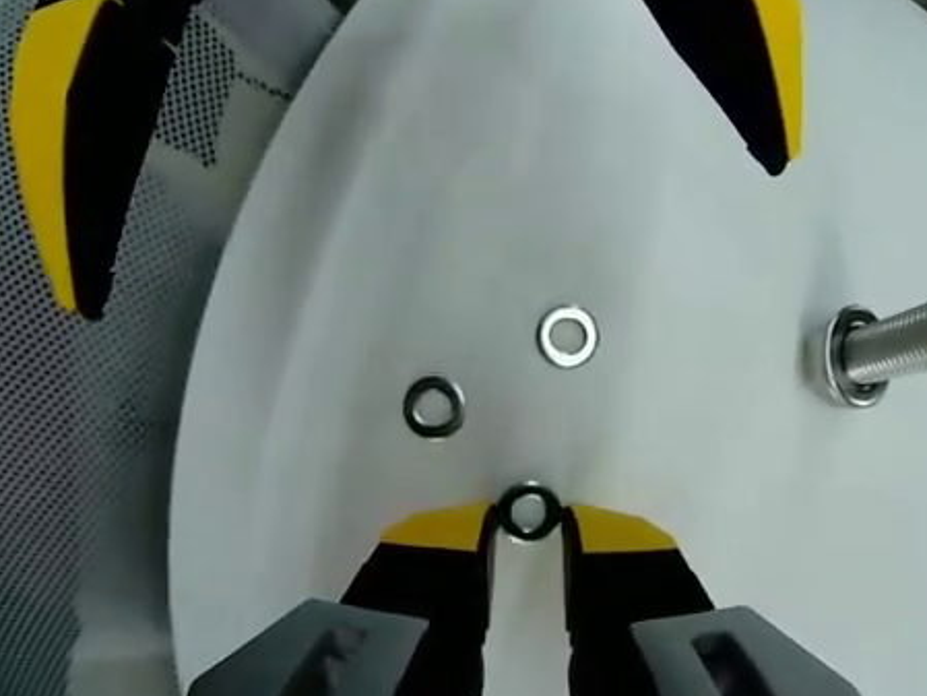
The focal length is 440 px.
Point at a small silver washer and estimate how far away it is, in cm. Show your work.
Pixel: (566, 317)
Opposite edges: (555, 311), (582, 365)
Apparent span = √((582 - 555)² + (365 - 311)²) = 60 px
True span ≈ 1.8 cm
Distance from the camera = focal length · true span / apparent span = 440 · 1.8 / 60 = 13.2 cm
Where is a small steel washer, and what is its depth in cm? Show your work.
Pixel: (446, 389)
Opposite edges: (403, 407), (465, 407)
Apparent span = 465 - 403 = 62 px
True span ≈ 1.9 cm
Distance from the camera = focal length · true span / apparent span = 440 · 1.9 / 62 = 13.5 cm
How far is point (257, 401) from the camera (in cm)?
12.9
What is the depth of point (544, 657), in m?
0.109
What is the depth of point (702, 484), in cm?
12.2
